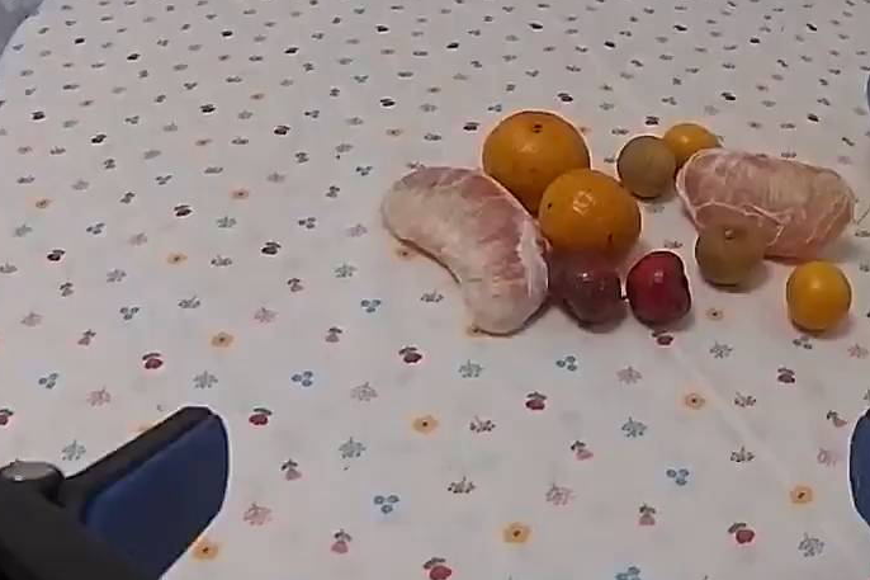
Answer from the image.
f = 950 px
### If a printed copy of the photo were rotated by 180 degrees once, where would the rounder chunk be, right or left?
left

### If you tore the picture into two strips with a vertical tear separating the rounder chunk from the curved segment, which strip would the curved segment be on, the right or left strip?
left

